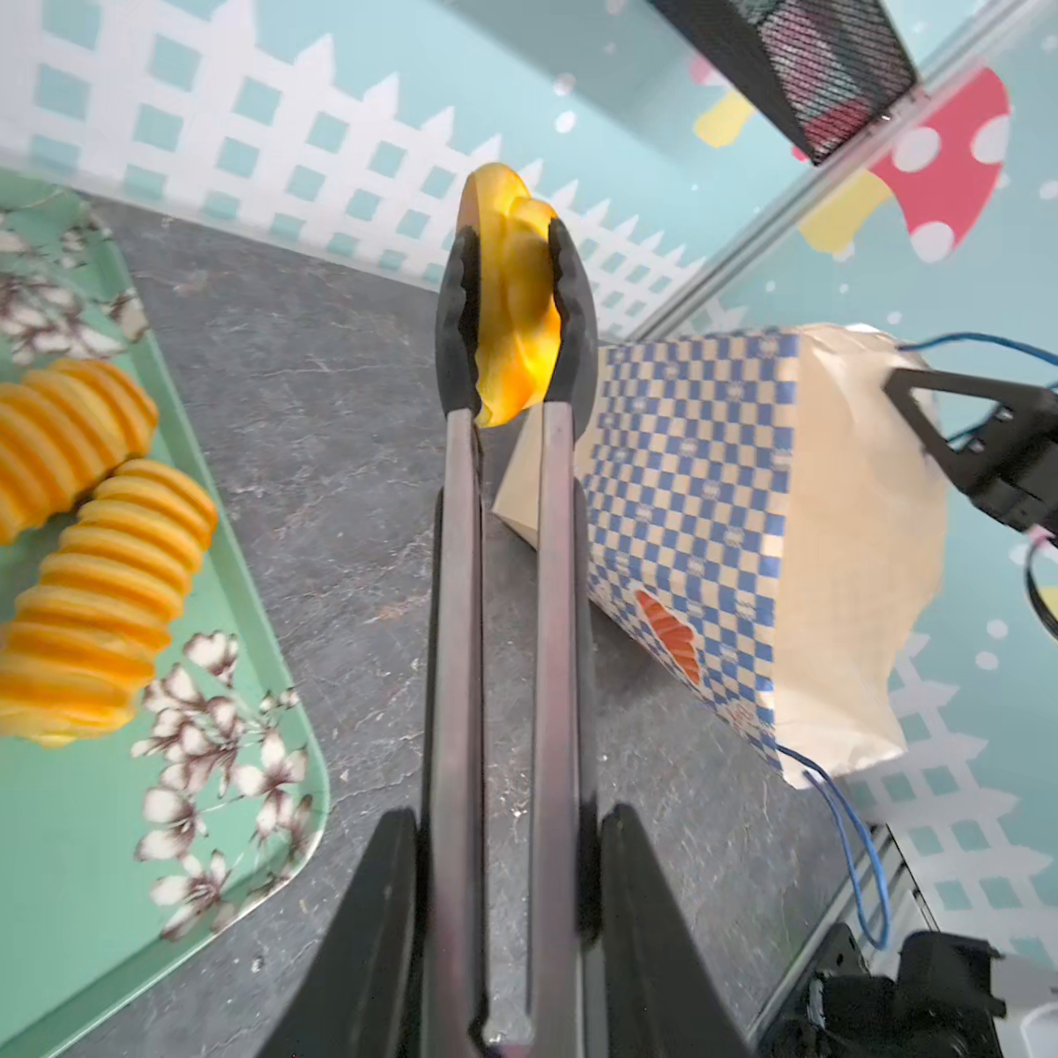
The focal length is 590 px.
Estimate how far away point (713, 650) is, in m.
0.40
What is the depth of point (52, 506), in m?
0.30
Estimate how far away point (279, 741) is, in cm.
34.8
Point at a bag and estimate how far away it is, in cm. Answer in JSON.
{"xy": [761, 479], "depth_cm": 35.2}
